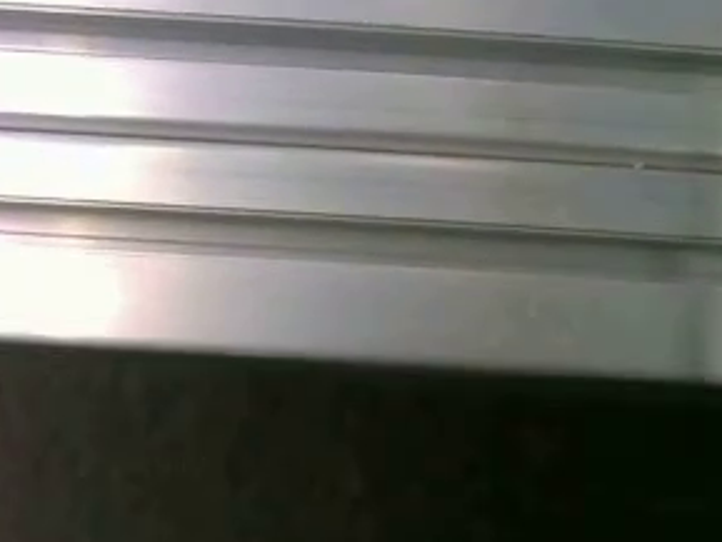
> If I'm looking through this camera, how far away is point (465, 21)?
21.5 cm
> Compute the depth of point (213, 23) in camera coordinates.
22.0 cm
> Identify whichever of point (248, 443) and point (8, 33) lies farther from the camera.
point (8, 33)
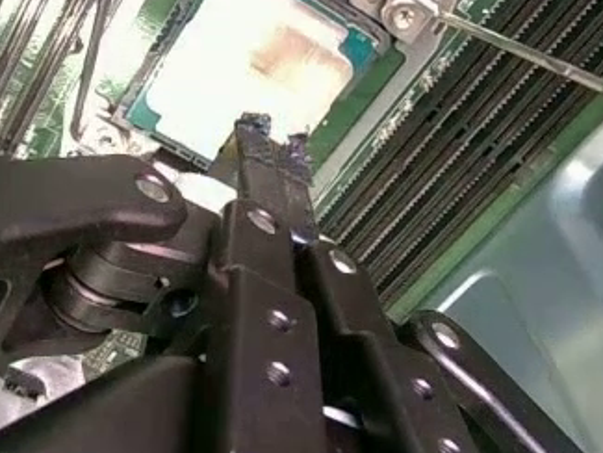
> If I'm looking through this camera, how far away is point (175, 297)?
11.3 cm
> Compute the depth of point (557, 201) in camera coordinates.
22.0 cm
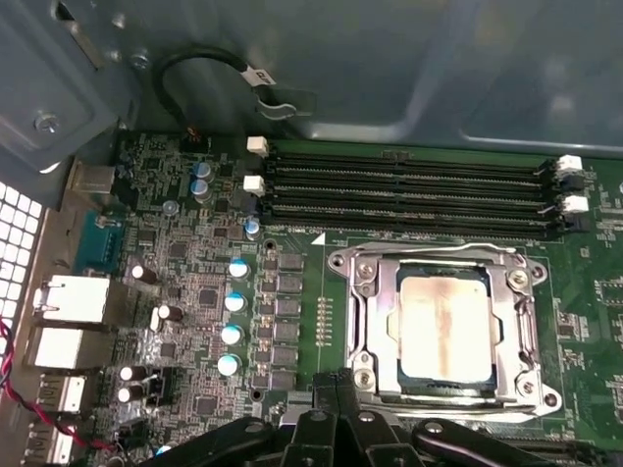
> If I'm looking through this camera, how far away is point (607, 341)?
17.4 cm
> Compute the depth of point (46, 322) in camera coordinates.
14.5 cm
